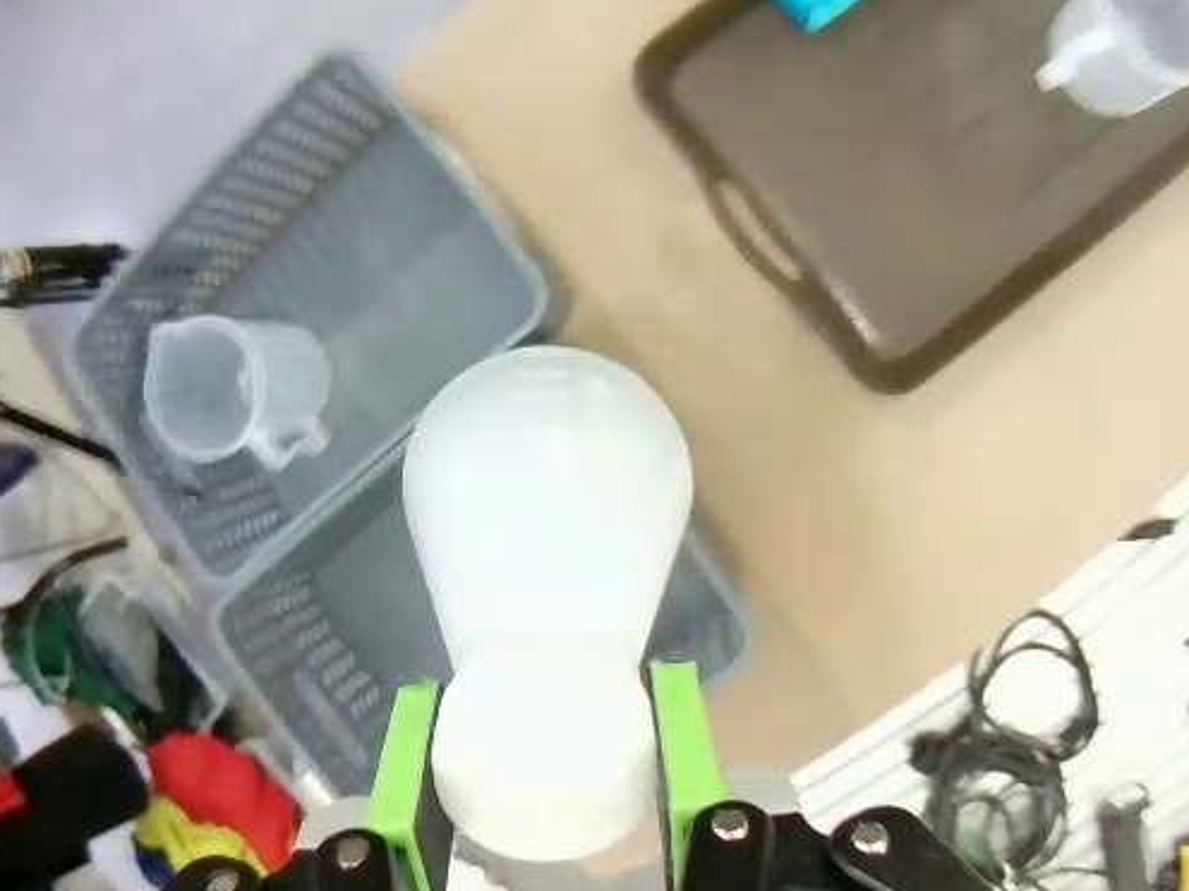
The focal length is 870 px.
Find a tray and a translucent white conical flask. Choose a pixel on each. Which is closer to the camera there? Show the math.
Tray: pixel (339, 226), depth ≈ 63.7 cm
Translucent white conical flask: pixel (547, 463), depth ≈ 19.0 cm
Depths: 19.0 < 63.7
Answer: translucent white conical flask
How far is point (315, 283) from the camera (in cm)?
65.1
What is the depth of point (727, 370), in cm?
57.2
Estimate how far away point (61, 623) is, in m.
1.776
